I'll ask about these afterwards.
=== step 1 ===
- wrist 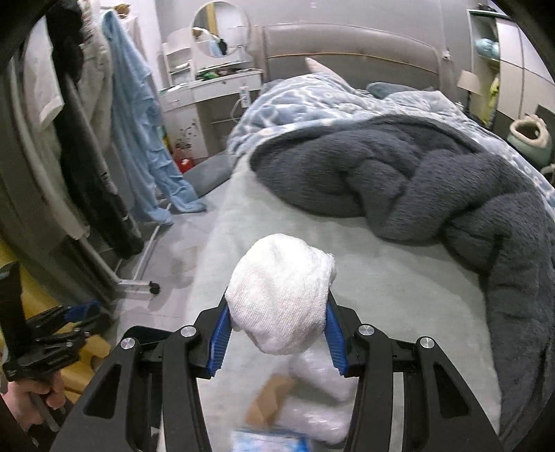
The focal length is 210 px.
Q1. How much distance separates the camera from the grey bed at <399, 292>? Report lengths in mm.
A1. 228

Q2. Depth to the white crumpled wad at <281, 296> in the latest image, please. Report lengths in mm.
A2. 98

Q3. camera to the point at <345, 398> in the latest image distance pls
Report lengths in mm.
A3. 152

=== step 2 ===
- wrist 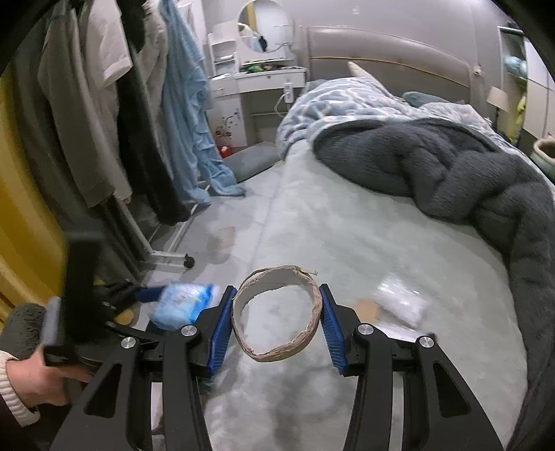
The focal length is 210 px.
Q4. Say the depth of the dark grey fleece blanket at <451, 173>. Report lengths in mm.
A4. 272

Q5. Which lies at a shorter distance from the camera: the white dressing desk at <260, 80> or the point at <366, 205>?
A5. point at <366, 205>

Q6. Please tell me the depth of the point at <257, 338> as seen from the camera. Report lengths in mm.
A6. 211

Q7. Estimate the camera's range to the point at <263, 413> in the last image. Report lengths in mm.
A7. 143

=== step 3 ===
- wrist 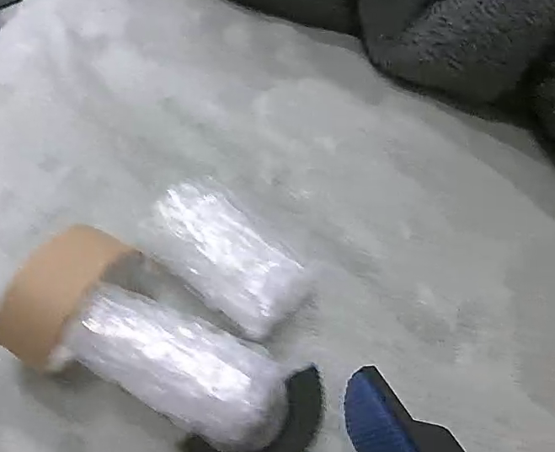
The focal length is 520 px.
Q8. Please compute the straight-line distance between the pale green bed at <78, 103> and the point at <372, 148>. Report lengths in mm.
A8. 162

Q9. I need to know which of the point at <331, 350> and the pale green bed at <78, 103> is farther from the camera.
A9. pale green bed at <78, 103>

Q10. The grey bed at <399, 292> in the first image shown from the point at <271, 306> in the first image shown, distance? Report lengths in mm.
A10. 208

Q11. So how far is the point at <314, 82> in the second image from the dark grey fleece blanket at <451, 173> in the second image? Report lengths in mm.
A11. 1220

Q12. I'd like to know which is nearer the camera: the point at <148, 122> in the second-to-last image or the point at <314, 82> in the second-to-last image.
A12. point at <148, 122> in the second-to-last image

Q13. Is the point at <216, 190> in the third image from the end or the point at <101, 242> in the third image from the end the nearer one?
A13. point at <101, 242> in the third image from the end

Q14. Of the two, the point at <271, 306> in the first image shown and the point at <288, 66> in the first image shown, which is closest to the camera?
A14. point at <271, 306> in the first image shown

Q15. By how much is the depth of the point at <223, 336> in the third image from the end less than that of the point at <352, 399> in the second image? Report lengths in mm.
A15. 60

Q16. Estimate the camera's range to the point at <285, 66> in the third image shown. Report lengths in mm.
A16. 318

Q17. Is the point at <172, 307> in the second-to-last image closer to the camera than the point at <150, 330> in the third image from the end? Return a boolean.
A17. True

